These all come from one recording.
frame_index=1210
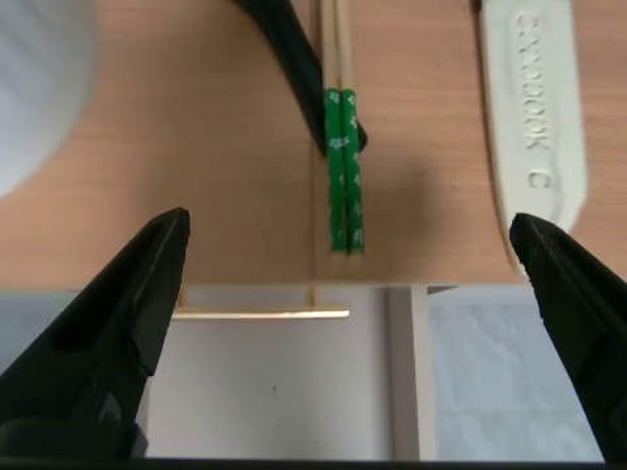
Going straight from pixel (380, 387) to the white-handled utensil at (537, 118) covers 449 millimeters.
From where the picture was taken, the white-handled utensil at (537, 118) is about 213 millimeters away.
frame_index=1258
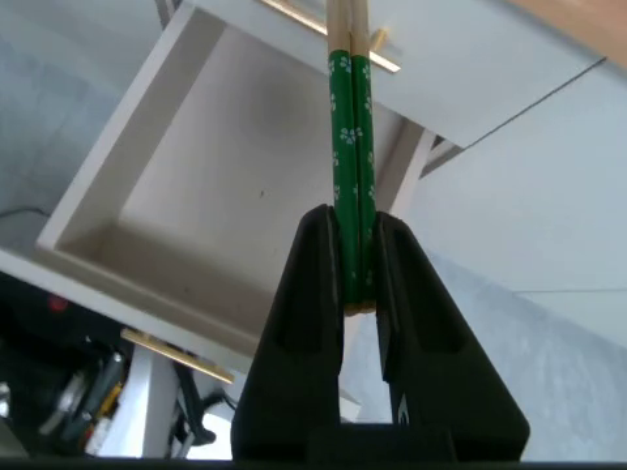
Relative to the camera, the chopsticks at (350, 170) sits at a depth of 127 millimeters.
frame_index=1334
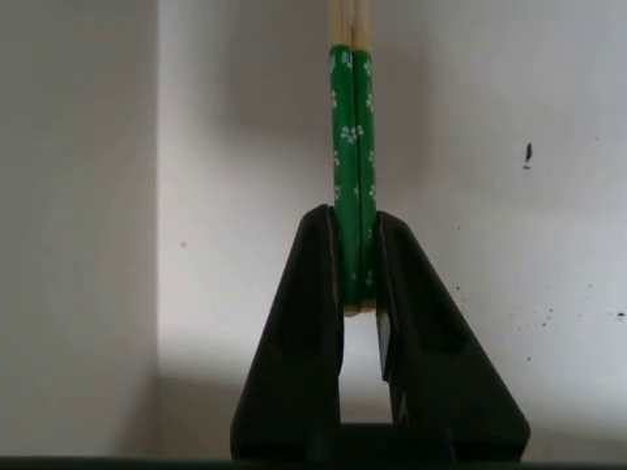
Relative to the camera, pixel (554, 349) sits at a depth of 193 millimeters.
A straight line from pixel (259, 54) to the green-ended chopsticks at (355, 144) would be 78 millimeters long.
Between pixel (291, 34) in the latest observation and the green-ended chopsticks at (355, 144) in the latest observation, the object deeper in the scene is pixel (291, 34) in the latest observation.
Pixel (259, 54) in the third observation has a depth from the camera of 176 millimeters.
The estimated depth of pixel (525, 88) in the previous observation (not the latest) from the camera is 409 millimeters.
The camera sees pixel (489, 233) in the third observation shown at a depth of 185 millimeters.
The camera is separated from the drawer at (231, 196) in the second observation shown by 637 millimeters.
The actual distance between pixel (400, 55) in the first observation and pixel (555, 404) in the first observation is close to 981 millimeters.
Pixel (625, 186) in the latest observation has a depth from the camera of 175 millimeters.
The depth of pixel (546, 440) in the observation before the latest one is 1095 millimeters.
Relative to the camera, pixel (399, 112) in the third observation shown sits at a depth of 178 millimeters.
